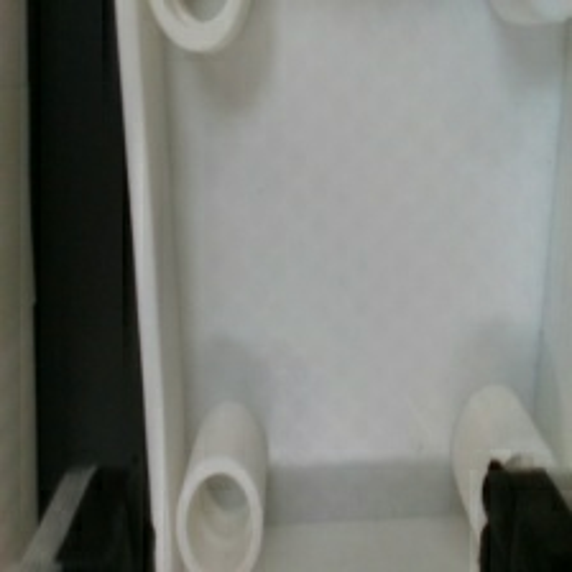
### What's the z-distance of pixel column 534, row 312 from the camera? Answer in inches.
6.6 inches.

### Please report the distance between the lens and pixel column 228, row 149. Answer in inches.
6.1 inches.

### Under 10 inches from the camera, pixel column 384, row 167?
Yes.

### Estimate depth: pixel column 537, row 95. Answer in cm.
15.4 centimetres.

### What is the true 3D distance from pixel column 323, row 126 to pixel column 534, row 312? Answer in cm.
9.8 centimetres.

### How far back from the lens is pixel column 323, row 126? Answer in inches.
6.1 inches.

